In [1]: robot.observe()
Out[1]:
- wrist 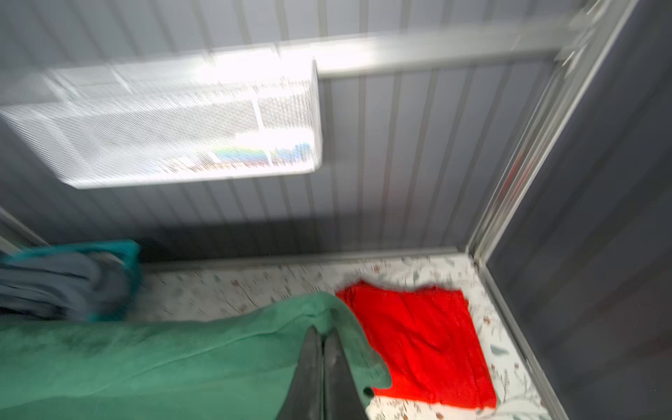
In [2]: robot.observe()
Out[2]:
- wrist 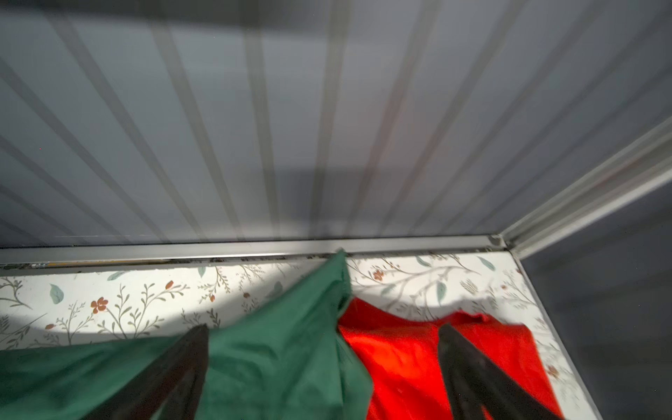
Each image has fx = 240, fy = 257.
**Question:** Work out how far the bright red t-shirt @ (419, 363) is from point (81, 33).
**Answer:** Around 38.4 cm.

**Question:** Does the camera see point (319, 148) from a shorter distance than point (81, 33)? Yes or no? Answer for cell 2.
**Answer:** No.

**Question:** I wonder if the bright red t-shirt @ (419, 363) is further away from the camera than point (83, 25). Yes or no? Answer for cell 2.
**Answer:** Yes.

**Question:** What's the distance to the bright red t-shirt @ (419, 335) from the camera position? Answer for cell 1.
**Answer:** Around 45.5 cm.

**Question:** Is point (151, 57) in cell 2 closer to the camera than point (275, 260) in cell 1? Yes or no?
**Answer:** Yes.

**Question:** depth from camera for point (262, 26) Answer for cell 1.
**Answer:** Around 33.3 cm.

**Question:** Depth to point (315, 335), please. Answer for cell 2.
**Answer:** Around 26.9 cm.

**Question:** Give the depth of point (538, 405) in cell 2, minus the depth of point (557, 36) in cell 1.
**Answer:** -26.7 cm.

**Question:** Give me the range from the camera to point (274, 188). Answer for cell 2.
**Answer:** Around 28.2 cm.

